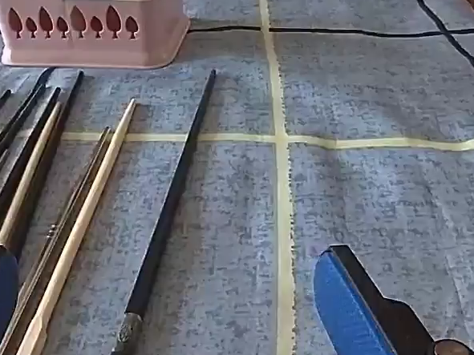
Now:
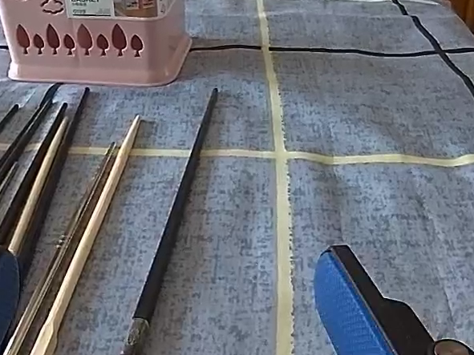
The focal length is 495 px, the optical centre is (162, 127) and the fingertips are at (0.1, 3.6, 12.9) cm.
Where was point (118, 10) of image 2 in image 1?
out of view
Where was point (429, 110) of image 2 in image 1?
[436, 92]
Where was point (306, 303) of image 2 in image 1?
[309, 296]
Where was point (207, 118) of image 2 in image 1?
[205, 101]
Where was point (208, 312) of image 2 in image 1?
[206, 306]
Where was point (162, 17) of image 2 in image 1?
out of view
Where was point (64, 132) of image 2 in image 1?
[57, 117]
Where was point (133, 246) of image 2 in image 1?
[127, 235]
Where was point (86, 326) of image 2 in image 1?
[77, 321]
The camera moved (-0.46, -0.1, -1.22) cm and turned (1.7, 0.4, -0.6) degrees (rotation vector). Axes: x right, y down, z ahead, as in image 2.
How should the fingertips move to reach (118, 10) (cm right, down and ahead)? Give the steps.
Match in image 1: out of view, so can't triangulate
Depth ≈ 35.6 cm
Right of the camera ≈ -3.3 cm
Down from the camera ≈ -8.7 cm
From the fingertips = (right, down, depth) - fingertips = (-3.3, -8.7, 35.6) - (0.1, 3.6, 12.9) = (-3.4, -12.3, 22.7) cm
Would the fingertips close on that exact spot? no
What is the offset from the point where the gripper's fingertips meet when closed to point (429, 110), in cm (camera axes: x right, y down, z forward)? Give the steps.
Match in image 1: (436, 92)
Lens distortion: too large to triangulate
Depth ≈ 31.4 cm
Right of the camera ≈ 18.9 cm
Down from the camera ≈ -1.2 cm
From the fingertips = (right, down, depth) - fingertips = (18.9, -1.2, 31.4) - (0.1, 3.6, 12.9) = (18.8, -4.8, 18.5) cm
Would the fingertips close on that exact spot? no
